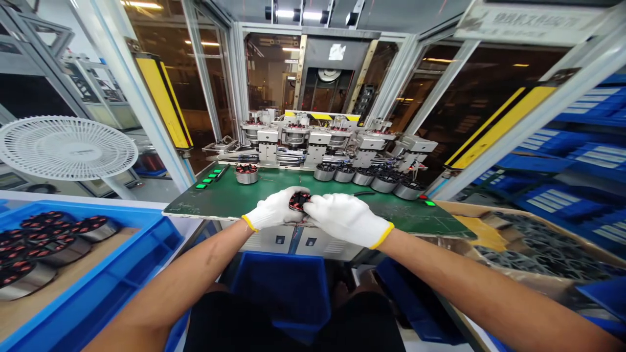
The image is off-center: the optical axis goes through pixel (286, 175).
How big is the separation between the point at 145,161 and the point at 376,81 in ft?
8.67

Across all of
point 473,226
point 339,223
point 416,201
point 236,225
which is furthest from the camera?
point 473,226

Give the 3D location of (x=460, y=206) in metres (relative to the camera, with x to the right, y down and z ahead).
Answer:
(0.600, 0.140, 0.528)

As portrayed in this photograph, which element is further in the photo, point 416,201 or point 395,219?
point 416,201

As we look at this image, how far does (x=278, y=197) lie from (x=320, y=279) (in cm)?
92.7

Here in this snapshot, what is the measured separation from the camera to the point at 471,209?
524mm

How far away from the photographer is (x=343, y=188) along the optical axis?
21.27 inches

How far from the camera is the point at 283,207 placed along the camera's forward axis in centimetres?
30.9

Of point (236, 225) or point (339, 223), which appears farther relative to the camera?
point (236, 225)

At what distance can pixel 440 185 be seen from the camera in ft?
1.67

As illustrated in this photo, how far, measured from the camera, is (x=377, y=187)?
476mm

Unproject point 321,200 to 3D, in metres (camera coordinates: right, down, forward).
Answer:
(0.059, 0.058, 0.266)

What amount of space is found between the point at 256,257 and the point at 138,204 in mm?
755

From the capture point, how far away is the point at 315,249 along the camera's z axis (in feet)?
2.90

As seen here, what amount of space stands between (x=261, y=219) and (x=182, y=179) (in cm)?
40.5

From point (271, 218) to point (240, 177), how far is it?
22.9cm

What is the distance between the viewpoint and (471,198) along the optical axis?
2132mm

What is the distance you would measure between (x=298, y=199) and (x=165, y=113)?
0.43 m

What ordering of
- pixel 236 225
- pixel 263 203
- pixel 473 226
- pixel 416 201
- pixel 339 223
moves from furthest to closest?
pixel 473 226 → pixel 416 201 → pixel 263 203 → pixel 236 225 → pixel 339 223

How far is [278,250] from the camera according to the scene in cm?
90.5

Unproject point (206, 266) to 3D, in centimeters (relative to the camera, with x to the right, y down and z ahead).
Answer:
(-12.5, 18.5, 23.6)

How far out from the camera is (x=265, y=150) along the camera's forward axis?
492 millimetres

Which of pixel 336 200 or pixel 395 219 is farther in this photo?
pixel 395 219
